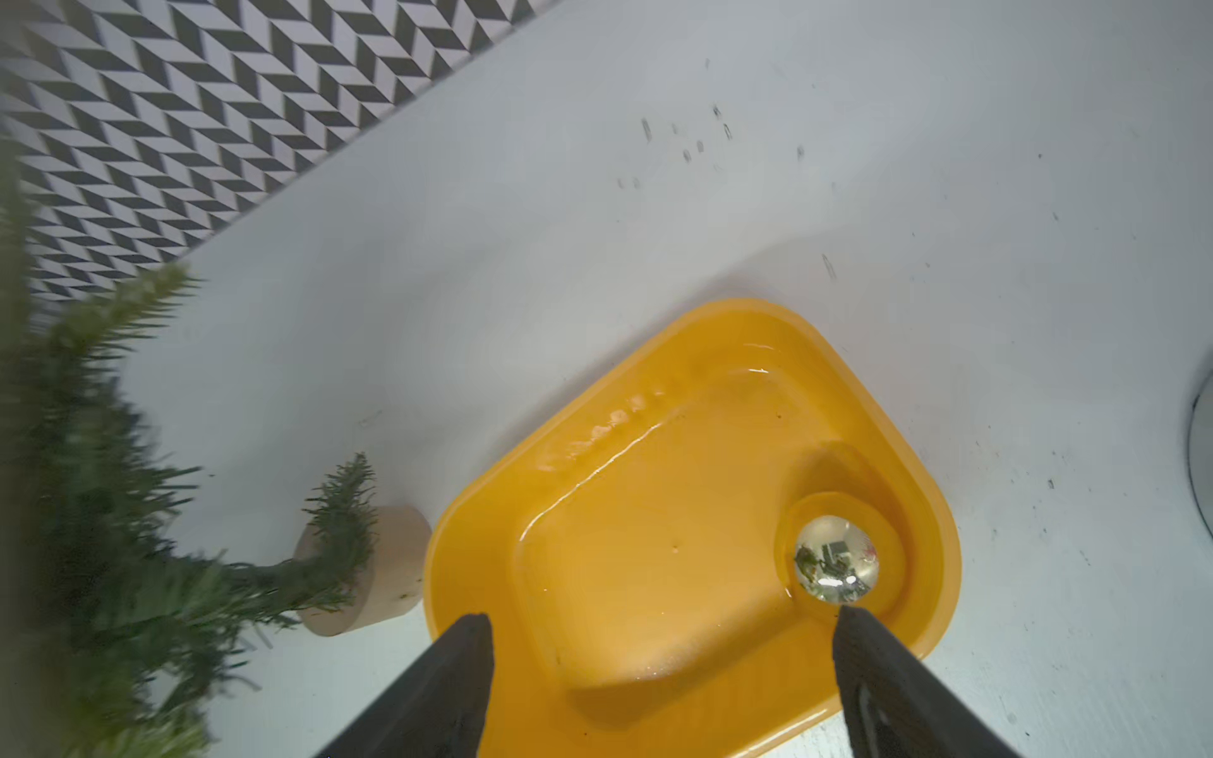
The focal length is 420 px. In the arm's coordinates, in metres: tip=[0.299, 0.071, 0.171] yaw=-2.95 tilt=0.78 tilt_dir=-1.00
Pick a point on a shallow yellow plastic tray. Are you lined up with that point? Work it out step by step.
Shallow yellow plastic tray: pixel (616, 546)
Spot straight below the gripper: (731, 557)
Offset right in the image: about -0.068 m
Offset up in the image: about 0.002 m
Image right, in the arm's axes = (cos(yaw), sin(yaw)) = (cos(-2.95), sin(-2.95)) = (-0.982, -0.190)
Image up, in the arm's axes = (-sin(yaw), cos(yaw)) = (0.190, -0.982)
Move = offset right * image right + offset up * image up = -0.068 * (-0.982, -0.190) + 0.002 * (0.190, -0.982) = (0.067, 0.011) m
Target = tip + move = (0.299, 0.071) + (0.067, 0.011) = (0.366, 0.082) m
Distance to move = sqrt(0.067^2 + 0.011^2) = 0.068 m
Lined up (within 0.02 m)? 0.068 >= 0.02, so no
